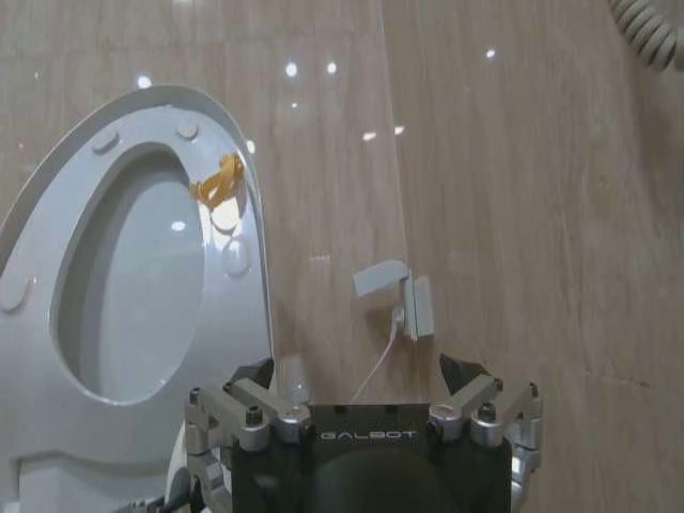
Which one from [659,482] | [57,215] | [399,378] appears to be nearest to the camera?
[659,482]

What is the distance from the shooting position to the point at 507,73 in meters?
0.345

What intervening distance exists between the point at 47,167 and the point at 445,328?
0.668 meters

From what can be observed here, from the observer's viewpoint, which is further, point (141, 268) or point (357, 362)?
point (357, 362)

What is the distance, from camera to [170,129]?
55.5 centimetres

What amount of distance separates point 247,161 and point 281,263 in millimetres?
325

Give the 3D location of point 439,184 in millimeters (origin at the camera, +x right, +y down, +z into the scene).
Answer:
(154, -94, 570)

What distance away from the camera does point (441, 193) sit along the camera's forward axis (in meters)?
0.561

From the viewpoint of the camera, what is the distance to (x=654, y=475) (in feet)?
0.718

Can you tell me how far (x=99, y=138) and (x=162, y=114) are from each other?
0.322 ft

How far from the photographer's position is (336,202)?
84.3 centimetres

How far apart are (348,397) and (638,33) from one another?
2.332 feet

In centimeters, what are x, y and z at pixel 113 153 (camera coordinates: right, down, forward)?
(-36.5, -12.7, 54.2)

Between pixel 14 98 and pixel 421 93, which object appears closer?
pixel 421 93

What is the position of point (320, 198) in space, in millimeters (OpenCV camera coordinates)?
(-62, -113, 841)

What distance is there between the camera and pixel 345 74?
872mm

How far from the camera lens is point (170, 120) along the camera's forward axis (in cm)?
56.1

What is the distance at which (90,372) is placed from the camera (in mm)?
486

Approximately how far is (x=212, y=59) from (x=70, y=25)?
338 mm

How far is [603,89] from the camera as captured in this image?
0.240 metres

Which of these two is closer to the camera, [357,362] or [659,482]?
[659,482]

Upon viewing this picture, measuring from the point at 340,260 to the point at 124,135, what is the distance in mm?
466

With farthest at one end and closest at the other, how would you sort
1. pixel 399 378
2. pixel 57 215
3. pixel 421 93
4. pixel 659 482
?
1. pixel 399 378
2. pixel 421 93
3. pixel 57 215
4. pixel 659 482
